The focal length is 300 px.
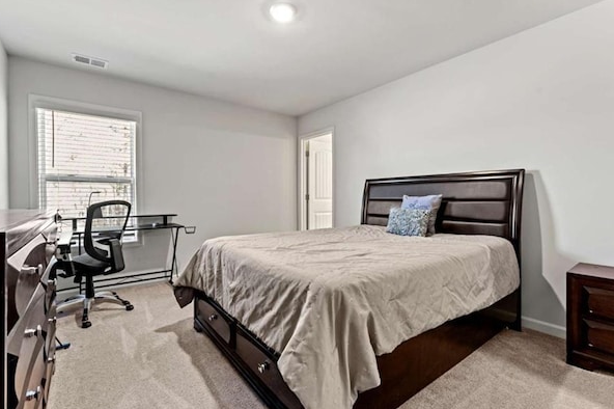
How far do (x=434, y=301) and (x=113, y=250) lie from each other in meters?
2.78

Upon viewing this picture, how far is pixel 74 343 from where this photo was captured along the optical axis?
2232 mm

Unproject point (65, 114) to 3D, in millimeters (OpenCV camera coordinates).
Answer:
(-2711, -1006, 3334)

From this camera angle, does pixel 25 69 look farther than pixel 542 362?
Yes

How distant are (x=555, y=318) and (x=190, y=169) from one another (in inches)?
168

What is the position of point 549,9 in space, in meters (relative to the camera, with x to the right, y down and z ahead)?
(1.87, -1.50, 2.41)

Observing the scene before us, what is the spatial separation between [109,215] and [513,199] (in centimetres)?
425

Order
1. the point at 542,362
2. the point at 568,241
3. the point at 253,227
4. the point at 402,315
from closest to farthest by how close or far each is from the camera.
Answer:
the point at 402,315 < the point at 542,362 < the point at 568,241 < the point at 253,227

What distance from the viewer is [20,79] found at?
305 cm

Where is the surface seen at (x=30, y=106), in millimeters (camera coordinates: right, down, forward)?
(-2892, -1023, 3095)

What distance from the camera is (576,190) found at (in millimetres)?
2423

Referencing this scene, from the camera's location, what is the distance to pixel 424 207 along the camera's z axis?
2.95m

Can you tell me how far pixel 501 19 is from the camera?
2514mm

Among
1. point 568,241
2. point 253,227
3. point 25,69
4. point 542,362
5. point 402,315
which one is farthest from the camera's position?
point 253,227

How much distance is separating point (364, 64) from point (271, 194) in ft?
8.28

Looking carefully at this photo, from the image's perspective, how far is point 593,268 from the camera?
2182mm

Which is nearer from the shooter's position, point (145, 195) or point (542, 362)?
point (542, 362)

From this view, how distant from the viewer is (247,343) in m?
1.74

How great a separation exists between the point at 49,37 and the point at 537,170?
14.7ft

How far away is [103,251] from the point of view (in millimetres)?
2840

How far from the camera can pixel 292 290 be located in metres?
1.42

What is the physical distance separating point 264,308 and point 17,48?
3.54m
